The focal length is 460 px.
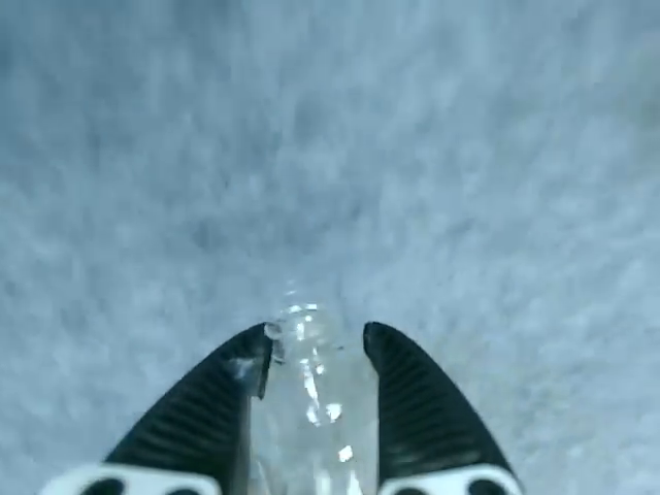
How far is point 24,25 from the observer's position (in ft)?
0.338

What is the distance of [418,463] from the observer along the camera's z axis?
8.0 centimetres

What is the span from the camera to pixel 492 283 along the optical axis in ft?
0.439

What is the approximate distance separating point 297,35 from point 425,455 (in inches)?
3.46

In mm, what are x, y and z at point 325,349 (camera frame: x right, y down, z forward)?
(-5, 31, 142)

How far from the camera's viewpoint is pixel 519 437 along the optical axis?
0.169 metres

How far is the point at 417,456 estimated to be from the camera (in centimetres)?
8.2

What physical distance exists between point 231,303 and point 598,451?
14.2 centimetres

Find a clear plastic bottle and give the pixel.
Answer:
[307, 403]

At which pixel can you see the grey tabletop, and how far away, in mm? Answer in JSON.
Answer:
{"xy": [464, 155], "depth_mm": 113}

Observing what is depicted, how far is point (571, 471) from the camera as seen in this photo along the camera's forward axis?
0.580 feet

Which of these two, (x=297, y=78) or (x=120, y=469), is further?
(x=297, y=78)

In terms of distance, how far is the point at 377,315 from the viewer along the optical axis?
0.143m

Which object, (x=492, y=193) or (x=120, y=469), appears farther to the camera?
(x=492, y=193)

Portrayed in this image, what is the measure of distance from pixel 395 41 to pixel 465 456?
8.3 centimetres

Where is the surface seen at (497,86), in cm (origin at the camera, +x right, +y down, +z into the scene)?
(3.5, -3.6, 10.4)

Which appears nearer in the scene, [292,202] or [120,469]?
[120,469]

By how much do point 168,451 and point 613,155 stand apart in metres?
0.114

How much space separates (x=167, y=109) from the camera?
0.112m
